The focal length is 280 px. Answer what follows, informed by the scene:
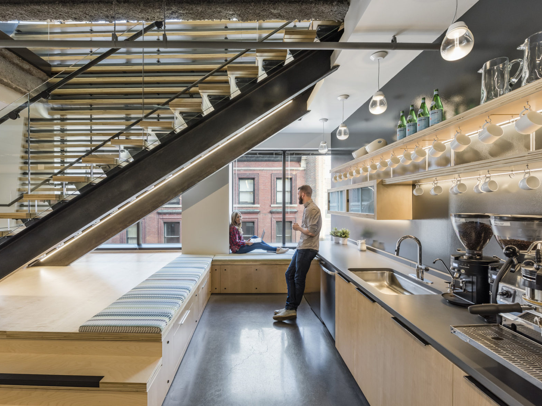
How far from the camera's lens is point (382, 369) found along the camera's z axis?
1.79 metres

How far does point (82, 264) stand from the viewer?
4631 millimetres

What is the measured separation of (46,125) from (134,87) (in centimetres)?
102

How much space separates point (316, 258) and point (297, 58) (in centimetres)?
258

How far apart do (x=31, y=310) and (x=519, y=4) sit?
14.7 ft

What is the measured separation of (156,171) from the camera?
2.84 m

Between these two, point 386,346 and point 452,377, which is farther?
point 386,346

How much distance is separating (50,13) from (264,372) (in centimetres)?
355

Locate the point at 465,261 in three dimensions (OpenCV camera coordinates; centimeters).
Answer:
(104, 31, 155)

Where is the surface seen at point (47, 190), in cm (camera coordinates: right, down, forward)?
(-227, -13, 277)

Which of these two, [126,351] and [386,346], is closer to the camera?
[386,346]

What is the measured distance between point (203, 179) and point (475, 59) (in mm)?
3447

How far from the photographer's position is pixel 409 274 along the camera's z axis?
8.22 ft

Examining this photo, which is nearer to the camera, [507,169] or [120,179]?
[507,169]

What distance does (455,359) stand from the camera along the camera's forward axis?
1.14m

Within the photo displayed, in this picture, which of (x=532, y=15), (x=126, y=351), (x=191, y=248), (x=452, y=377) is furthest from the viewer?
(x=191, y=248)

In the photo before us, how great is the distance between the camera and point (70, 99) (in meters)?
2.81

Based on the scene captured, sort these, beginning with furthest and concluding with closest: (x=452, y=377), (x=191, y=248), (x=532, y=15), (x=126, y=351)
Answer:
(x=191, y=248)
(x=126, y=351)
(x=532, y=15)
(x=452, y=377)

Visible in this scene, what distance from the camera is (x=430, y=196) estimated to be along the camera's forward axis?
8.58ft

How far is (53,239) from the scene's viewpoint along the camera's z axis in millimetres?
2771

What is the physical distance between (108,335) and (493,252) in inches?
109

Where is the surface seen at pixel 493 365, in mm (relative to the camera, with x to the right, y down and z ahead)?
(817, 598, 1067)

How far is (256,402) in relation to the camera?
2.16 metres
